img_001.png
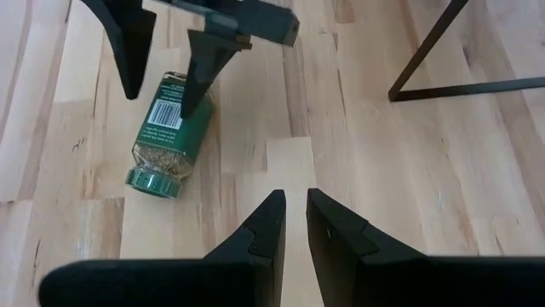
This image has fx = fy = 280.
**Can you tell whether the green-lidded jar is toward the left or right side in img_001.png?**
left

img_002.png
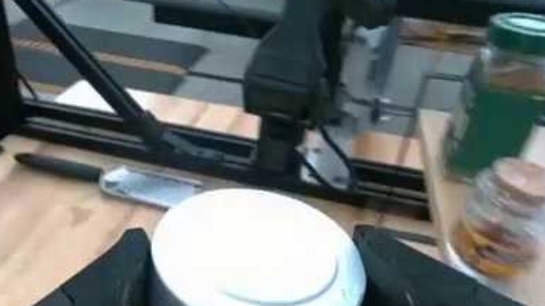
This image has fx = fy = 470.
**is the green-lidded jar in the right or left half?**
right

